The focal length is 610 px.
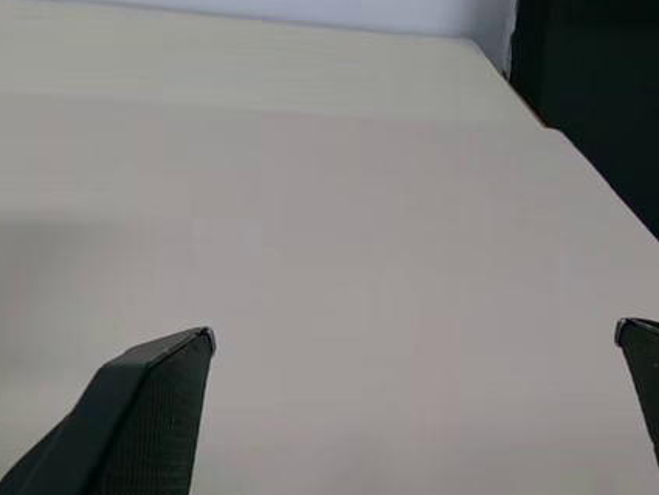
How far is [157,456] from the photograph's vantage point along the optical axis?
0.252ft

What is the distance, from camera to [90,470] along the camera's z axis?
0.062 m

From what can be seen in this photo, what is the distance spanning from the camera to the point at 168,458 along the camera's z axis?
0.081m

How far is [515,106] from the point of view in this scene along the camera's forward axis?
1.926ft

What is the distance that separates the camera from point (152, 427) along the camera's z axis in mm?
76
